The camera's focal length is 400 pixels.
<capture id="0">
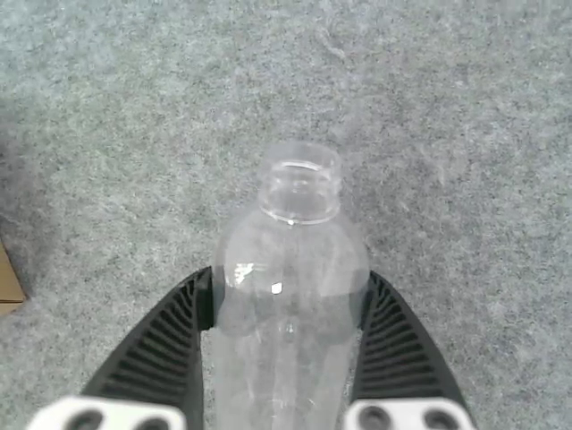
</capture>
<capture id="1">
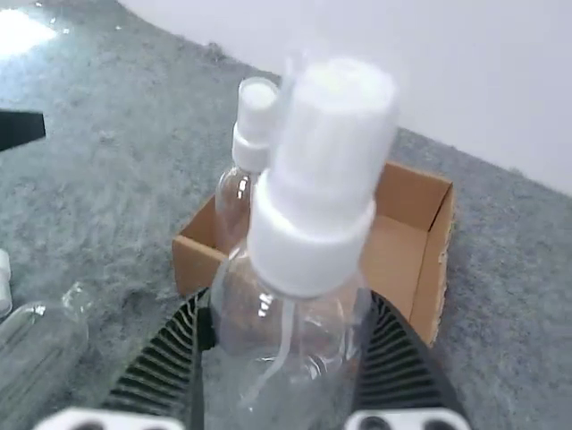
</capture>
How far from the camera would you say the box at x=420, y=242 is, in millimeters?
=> approx. 333 millimeters
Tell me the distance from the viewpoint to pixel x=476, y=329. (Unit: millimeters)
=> approx. 280 millimeters
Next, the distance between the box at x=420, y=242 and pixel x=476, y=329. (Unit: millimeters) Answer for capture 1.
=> approx. 80 millimeters
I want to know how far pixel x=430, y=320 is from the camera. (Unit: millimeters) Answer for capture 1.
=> approx. 225 millimeters
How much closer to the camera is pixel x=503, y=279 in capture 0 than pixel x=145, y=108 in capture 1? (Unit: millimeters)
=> 217 millimeters
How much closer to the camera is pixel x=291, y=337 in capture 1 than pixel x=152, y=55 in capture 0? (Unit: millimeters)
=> 146 millimeters
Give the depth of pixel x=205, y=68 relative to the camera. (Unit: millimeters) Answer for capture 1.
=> approx. 517 millimeters
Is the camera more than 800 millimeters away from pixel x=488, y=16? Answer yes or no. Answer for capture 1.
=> no
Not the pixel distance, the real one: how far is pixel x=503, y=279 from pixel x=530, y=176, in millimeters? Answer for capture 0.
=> approx. 62 millimeters
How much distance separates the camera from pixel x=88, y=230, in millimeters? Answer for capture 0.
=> approx. 228 millimeters
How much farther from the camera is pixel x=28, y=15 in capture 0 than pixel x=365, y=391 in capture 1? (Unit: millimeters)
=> 180 millimeters
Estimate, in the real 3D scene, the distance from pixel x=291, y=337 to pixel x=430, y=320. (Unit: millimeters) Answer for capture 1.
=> approx. 142 millimeters
